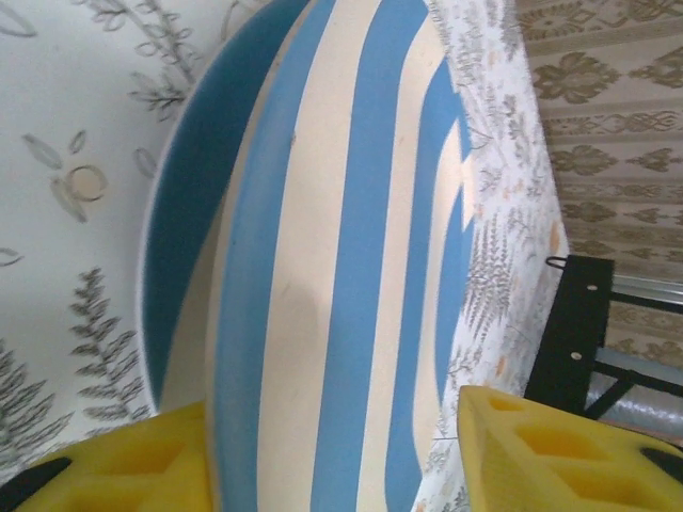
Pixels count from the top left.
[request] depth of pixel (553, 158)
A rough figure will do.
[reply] Pixel (553, 158) sits about 51 centimetres away.
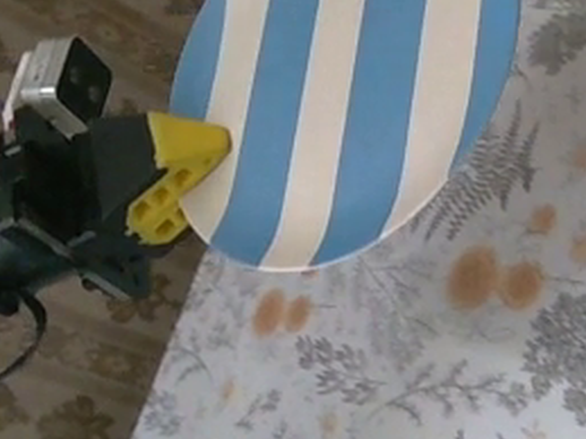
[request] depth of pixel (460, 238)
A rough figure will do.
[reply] Pixel (460, 238) sits about 55 centimetres away.
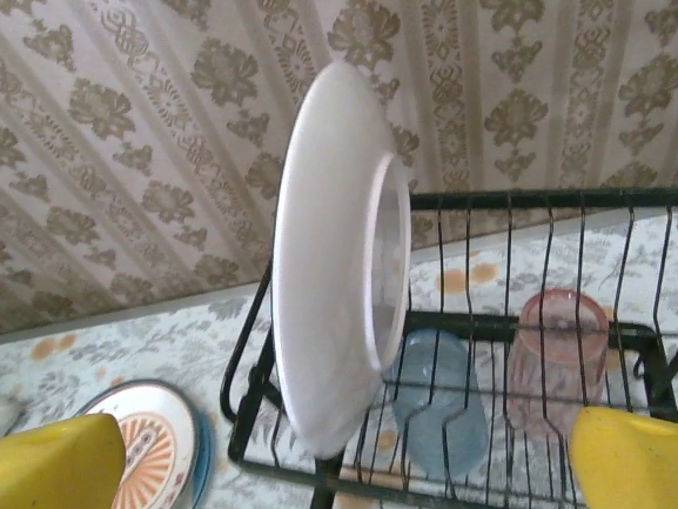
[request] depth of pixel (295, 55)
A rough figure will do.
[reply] Pixel (295, 55) sits about 44 centimetres away.
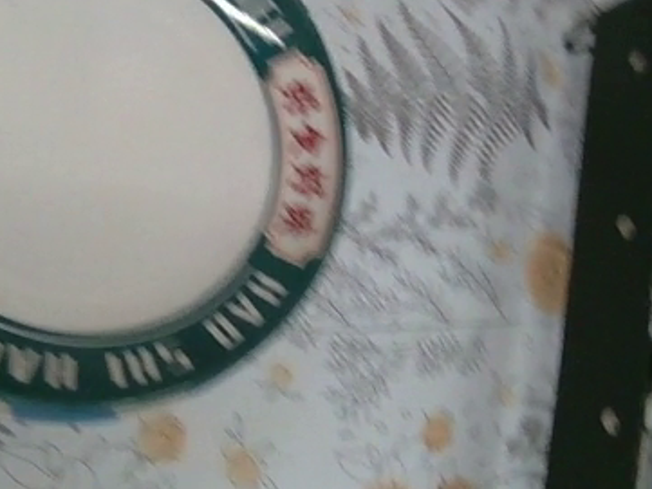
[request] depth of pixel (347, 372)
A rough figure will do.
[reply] Pixel (347, 372) sits about 33 centimetres away.
